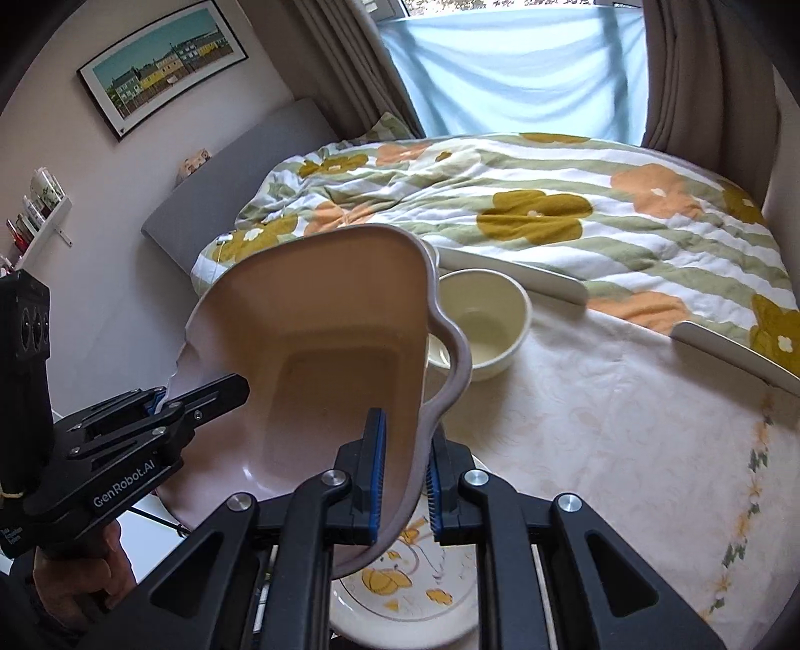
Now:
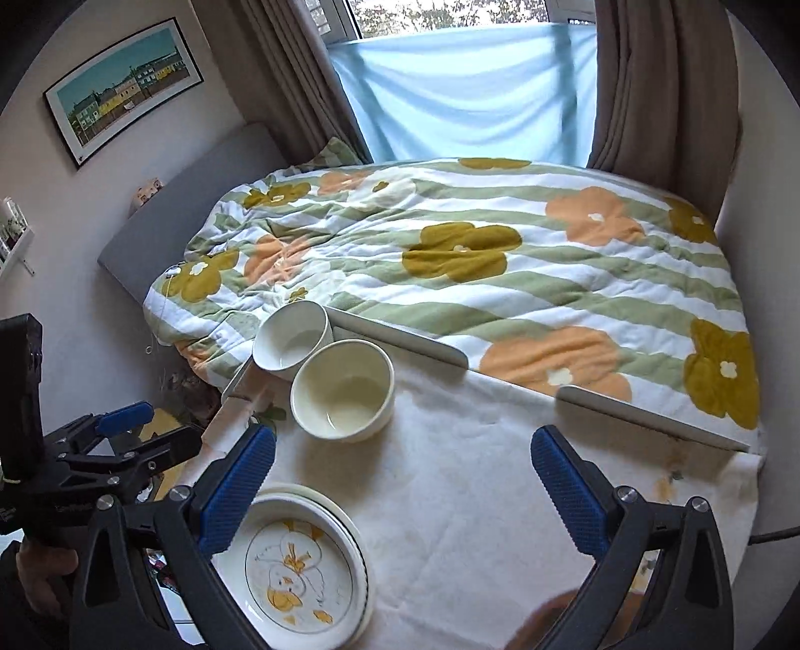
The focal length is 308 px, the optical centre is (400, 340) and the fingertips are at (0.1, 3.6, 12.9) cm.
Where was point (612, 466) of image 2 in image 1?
[721, 408]
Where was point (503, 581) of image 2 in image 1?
[640, 530]
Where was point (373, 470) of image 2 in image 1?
[497, 414]
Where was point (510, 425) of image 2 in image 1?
[634, 363]
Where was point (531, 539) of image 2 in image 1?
[663, 481]
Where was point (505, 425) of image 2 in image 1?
[629, 363]
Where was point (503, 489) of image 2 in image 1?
[634, 428]
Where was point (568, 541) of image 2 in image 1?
[694, 481]
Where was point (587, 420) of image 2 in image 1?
[699, 361]
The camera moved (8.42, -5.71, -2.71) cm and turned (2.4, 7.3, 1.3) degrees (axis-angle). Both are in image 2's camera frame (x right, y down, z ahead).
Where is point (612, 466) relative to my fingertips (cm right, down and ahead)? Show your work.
In image 1: (721, 408)
Lens distortion: too large to triangulate
Estimated depth ≈ 22.6 cm
Right of the camera ≈ 20.4 cm
Down from the camera ≈ 12.1 cm
From the fingertips = (right, down, depth) − fingertips = (20.4, 12.1, 22.6) − (0.1, 3.6, 12.9) = (20.3, 8.5, 9.7) cm
If I closed now, would that point be between the fingertips? no
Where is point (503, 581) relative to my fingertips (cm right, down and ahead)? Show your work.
In image 1: (640, 530)
Lens distortion: too large to triangulate
Estimated depth ≈ 19.8 cm
Right of the camera ≈ 9.1 cm
Down from the camera ≈ 21.3 cm
From the fingertips = (right, down, depth) − fingertips = (9.1, 21.3, 19.8) − (0.1, 3.6, 12.9) = (9.0, 17.7, 6.9) cm
If I closed now, would that point be between the fingertips? no
